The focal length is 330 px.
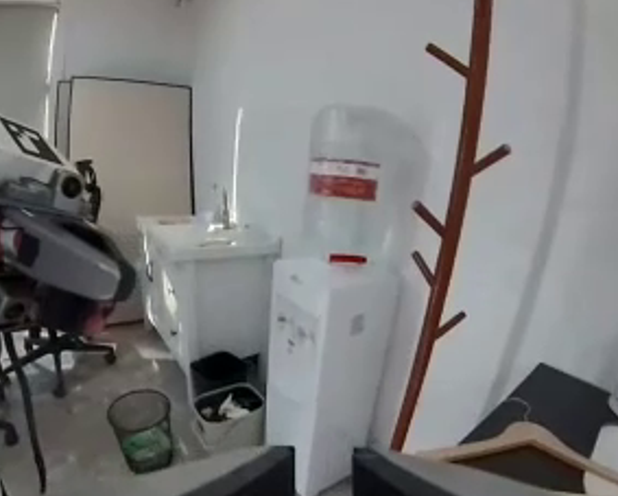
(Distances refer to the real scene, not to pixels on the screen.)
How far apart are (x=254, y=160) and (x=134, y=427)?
1407 millimetres

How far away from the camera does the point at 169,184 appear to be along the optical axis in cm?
262.0

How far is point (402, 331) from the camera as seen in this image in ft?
3.279

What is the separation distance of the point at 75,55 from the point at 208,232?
7.675 feet

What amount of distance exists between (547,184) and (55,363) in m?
2.289

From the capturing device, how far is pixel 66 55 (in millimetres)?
2360

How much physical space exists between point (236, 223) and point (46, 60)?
2.523 metres

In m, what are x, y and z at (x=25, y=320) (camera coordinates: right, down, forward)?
(-0.235, 0.054, 0.220)

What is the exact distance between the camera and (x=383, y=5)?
100.1 centimetres

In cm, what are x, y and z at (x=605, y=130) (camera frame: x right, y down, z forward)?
(61.5, -26.4, 53.3)

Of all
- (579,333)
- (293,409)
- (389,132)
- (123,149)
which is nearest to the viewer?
(579,333)

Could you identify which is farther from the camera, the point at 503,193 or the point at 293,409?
the point at 293,409

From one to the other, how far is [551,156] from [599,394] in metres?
0.535

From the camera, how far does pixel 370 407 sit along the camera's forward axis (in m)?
1.087

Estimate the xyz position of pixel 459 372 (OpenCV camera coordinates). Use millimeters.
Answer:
(429, 349, 839)

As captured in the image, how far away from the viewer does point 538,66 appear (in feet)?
2.088

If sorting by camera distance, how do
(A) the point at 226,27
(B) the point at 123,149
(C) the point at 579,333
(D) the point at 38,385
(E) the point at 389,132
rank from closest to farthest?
1. (C) the point at 579,333
2. (E) the point at 389,132
3. (D) the point at 38,385
4. (A) the point at 226,27
5. (B) the point at 123,149

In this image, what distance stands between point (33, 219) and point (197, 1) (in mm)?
3439

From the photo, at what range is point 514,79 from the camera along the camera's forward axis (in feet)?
2.255

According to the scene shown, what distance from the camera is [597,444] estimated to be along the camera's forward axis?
0.380 metres

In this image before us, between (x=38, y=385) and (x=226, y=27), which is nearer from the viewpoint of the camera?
(x=38, y=385)

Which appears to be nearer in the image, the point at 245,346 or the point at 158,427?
the point at 158,427

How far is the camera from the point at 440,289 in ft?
1.902
